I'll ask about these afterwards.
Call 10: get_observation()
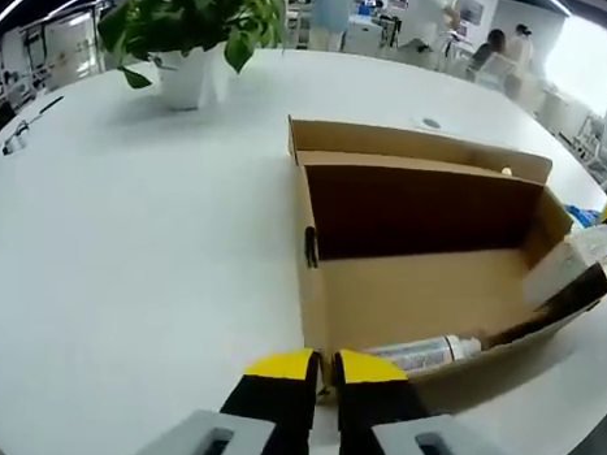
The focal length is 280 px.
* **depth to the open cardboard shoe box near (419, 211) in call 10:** 0.234 m
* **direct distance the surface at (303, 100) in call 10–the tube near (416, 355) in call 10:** 0.489 m
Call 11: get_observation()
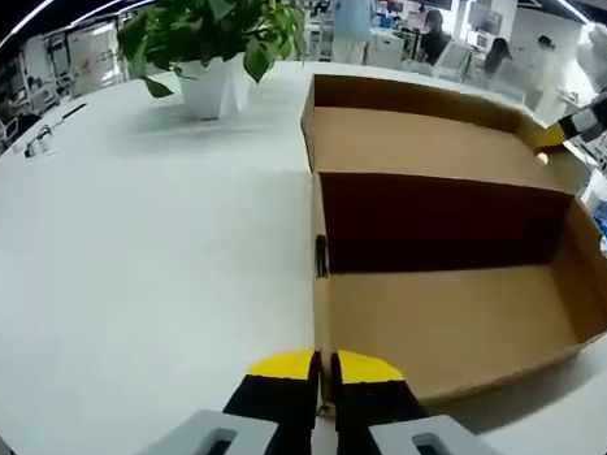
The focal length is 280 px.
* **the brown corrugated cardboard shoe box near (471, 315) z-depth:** 0.193 m
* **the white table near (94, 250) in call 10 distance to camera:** 0.241 m
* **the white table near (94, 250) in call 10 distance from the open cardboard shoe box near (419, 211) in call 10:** 0.344 m
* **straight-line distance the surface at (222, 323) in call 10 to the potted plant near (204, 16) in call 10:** 0.417 m
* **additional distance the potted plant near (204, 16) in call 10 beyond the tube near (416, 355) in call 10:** 0.140 m
